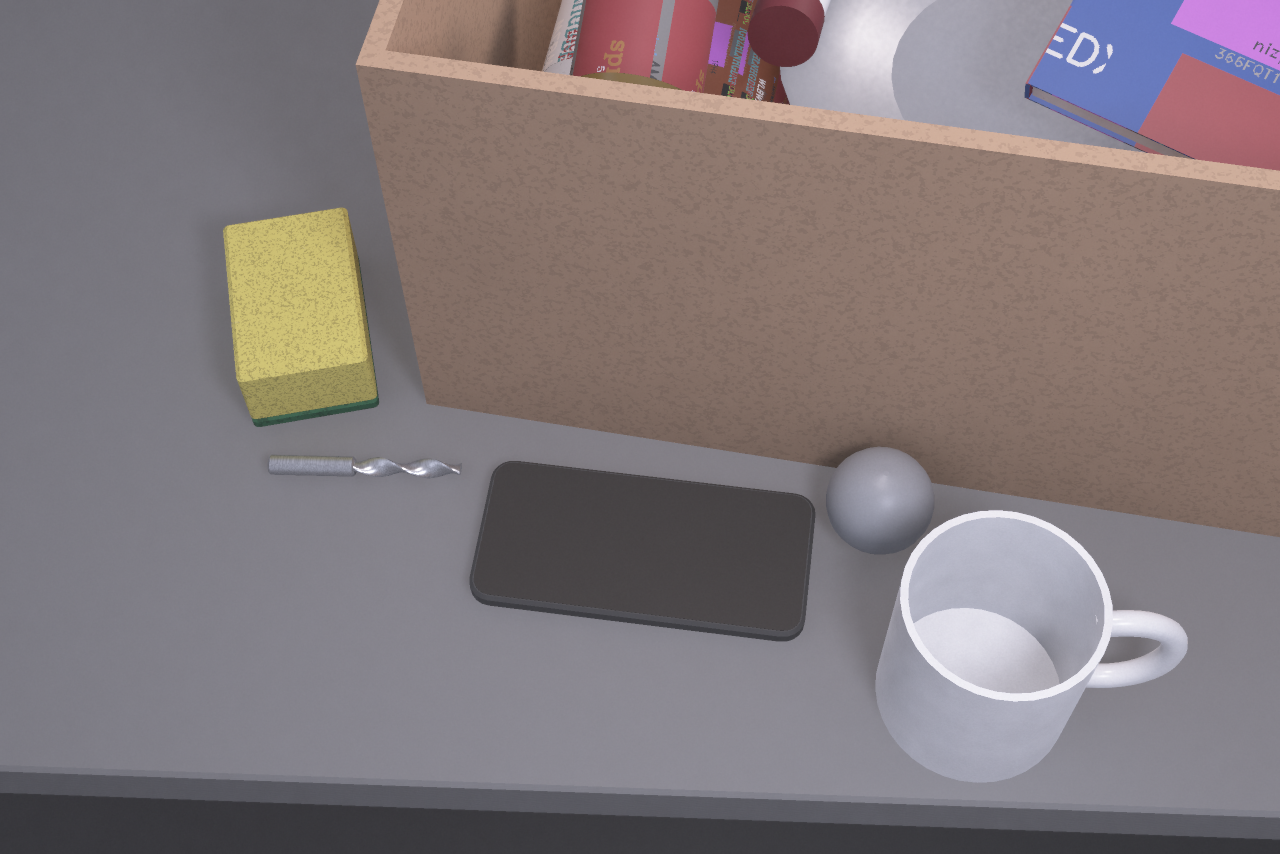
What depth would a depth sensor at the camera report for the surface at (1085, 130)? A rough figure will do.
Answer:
Roughly 77 centimetres
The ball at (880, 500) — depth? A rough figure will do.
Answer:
Roughly 70 centimetres
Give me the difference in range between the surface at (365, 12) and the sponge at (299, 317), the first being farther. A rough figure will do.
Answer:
Roughly 16 centimetres
